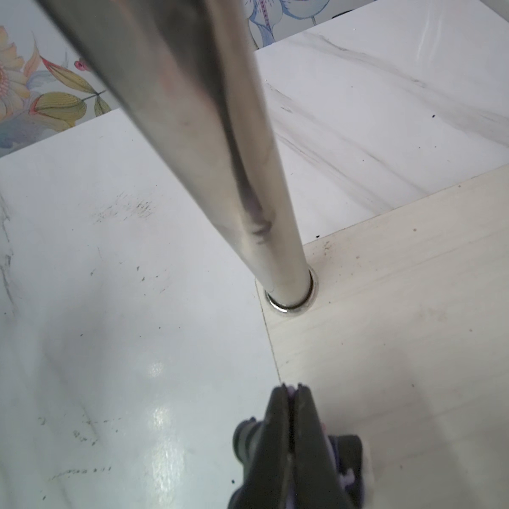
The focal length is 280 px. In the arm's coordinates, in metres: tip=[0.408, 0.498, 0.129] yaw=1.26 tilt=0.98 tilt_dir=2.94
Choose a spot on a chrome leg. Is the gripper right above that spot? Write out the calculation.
Chrome leg: pixel (169, 51)
Where the gripper would land: (312, 403)
Gap right in the picture ≈ -0.004 m
Gap up in the picture ≈ 0.044 m
Picture right, in the arm's axes = (cos(yaw), sin(yaw)) = (cos(1.26), sin(1.26)) = (0.306, 0.952)
Picture up, in the arm's axes = (-sin(yaw), cos(yaw)) = (-0.952, 0.306)
Move = gap right · picture right + gap up · picture up = -0.004 · (0.306, 0.952) + 0.044 · (-0.952, 0.306) = (-0.043, 0.010) m
New position = tip + move = (0.408, 0.498) + (-0.043, 0.010) = (0.365, 0.508) m
Distance to move = √((-0.043)² + 0.010²) = 0.044 m
Lined up (within 0.02 m)? 0.044 ≥ 0.02, so no
